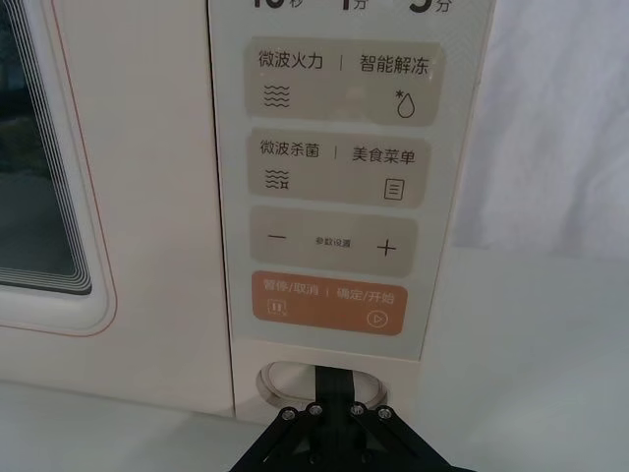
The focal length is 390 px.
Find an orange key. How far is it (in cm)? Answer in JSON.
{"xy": [329, 302], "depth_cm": 14.6}
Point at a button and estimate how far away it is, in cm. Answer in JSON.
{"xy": [286, 378], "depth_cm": 16.9}
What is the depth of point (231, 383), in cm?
17.5
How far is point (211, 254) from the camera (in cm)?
14.5
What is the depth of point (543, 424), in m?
0.205
